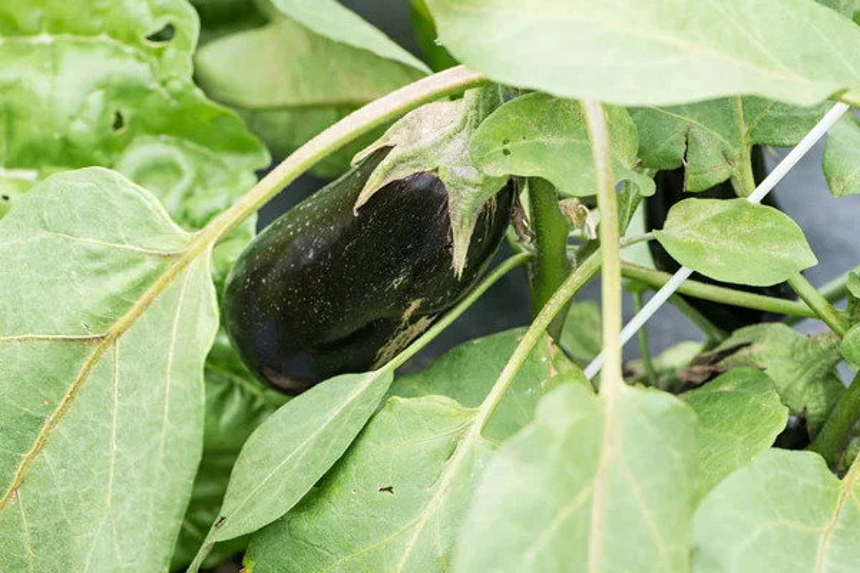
The real width of the green stem @ column 608, row 247 is roughly 0.6 cm.
Taking its longest dimension, the green leaf @ column 294, row 451 measures about 11.6 cm.
From the image, the width of the eggplant calyx is estimated at 6.7 cm.
Side to side, the width of the white plastic tie is about 0.5 cm.
